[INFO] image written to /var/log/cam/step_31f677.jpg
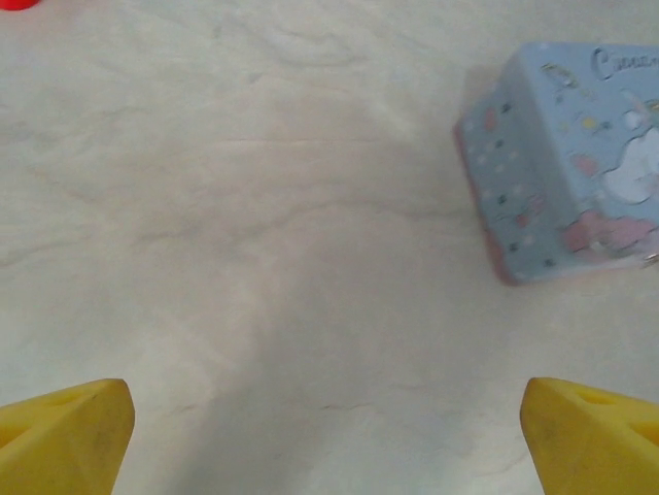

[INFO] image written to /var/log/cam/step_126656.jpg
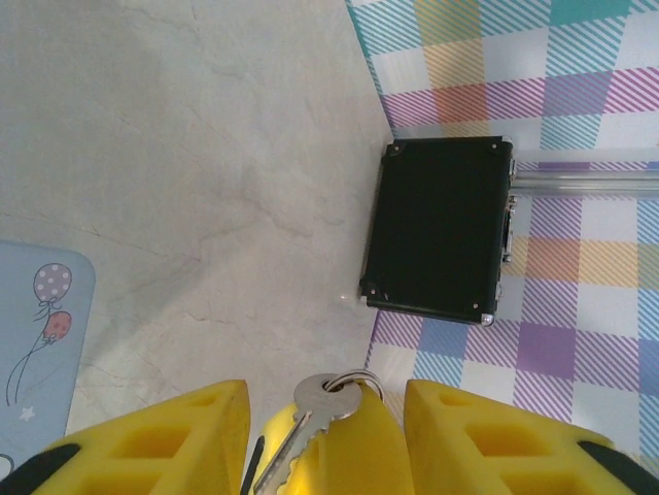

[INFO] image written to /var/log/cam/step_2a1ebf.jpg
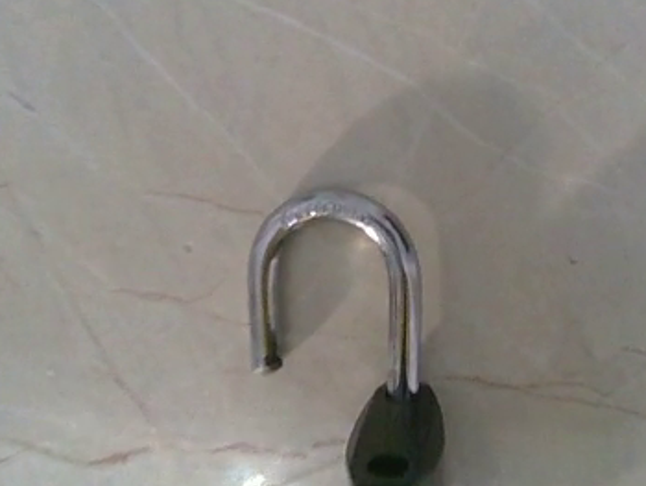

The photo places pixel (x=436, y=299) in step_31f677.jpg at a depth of 9.7 in.
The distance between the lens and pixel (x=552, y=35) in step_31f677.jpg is 14.0 in.
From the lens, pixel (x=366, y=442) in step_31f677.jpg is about 8.3 in away.
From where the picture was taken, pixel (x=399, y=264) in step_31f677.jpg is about 9.8 in away.
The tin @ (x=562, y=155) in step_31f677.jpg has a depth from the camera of 8.1 in.
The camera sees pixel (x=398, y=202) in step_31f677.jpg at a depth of 10.3 in.
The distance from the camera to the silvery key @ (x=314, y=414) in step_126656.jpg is 3.8 in.
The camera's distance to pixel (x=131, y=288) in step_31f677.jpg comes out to 8.1 in.
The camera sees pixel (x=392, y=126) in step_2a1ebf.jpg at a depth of 4.1 in.
